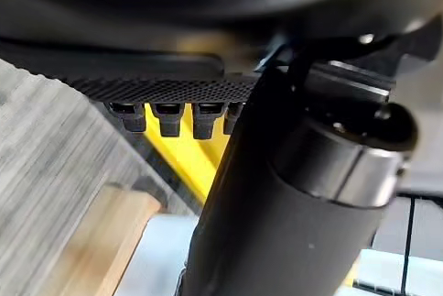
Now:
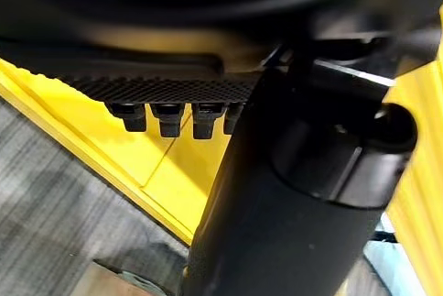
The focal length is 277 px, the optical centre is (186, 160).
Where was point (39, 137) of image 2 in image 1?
hidden
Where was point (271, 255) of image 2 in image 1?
on the gripper
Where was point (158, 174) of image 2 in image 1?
hidden
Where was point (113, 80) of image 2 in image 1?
on the gripper
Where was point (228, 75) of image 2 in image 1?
on the gripper
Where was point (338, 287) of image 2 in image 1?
on the gripper
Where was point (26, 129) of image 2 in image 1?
hidden
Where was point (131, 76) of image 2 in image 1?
on the gripper
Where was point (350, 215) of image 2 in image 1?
on the gripper
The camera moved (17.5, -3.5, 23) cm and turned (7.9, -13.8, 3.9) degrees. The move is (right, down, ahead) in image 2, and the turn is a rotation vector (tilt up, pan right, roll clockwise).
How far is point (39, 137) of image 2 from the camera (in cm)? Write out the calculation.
Same point in image 1: hidden, so can't triangulate
Estimated depth ≈ 56.0 cm
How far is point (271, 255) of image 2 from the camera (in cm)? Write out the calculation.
Same point in image 1: it moves with the camera, so can't triangulate
Estimated depth ≈ 7.8 cm
